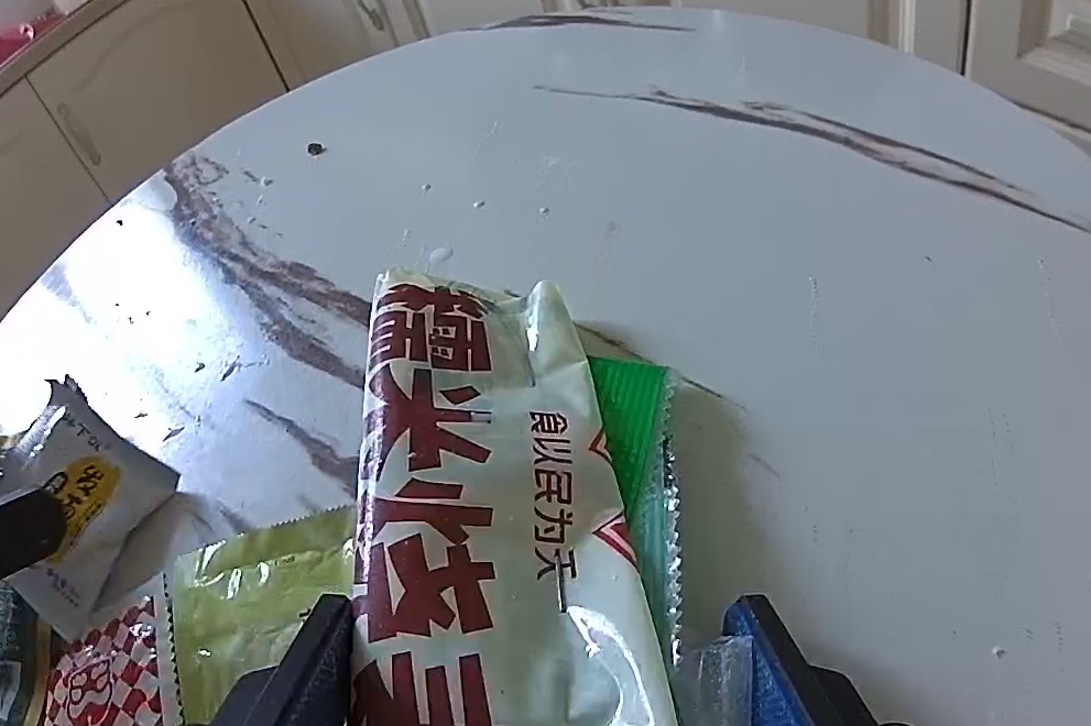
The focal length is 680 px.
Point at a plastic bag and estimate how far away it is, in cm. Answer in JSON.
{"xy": [510, 710], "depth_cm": 9.7}
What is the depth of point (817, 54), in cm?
25.2
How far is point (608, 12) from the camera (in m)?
0.320
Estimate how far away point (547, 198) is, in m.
0.226
